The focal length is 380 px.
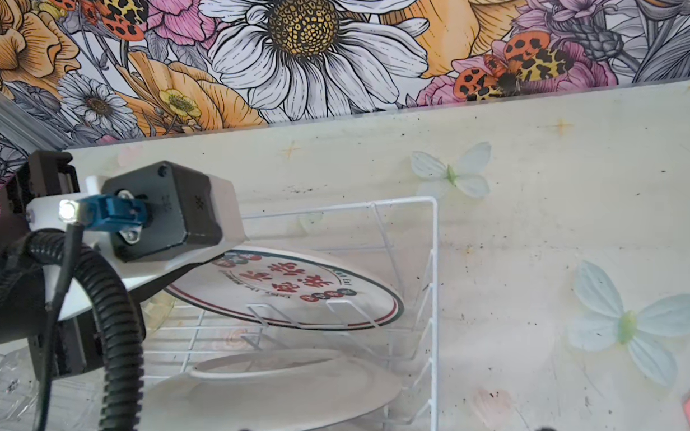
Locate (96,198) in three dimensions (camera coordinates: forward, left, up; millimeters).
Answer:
(151, 88, 5)

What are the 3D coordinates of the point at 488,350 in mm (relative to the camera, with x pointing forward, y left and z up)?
(331, -135, -119)

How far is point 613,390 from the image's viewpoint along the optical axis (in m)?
0.28

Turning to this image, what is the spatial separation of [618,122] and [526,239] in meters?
0.18

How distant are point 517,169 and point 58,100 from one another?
0.79m

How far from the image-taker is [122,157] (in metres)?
0.74

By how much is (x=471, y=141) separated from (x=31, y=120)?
83.2 cm

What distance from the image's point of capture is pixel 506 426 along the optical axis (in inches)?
11.56

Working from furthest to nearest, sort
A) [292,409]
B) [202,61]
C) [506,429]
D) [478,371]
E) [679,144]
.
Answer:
[202,61] > [679,144] > [478,371] > [506,429] > [292,409]

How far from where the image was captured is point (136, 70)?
0.65 m

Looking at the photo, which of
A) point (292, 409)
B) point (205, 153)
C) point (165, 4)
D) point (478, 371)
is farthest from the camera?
point (205, 153)

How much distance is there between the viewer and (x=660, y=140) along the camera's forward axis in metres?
0.38

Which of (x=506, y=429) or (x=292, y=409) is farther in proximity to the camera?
(x=506, y=429)

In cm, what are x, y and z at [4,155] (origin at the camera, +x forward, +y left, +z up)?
(80.4, 62.7, 10.2)

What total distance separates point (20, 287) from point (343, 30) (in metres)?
0.43

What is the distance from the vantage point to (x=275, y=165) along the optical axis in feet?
1.90

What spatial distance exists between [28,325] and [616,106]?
1.816ft

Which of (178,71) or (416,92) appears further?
(178,71)

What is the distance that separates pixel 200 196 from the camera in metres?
0.16

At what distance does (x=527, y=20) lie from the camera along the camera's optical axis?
431 mm

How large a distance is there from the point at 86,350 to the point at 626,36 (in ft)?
1.86

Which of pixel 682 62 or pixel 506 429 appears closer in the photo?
pixel 506 429

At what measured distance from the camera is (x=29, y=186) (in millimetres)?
208
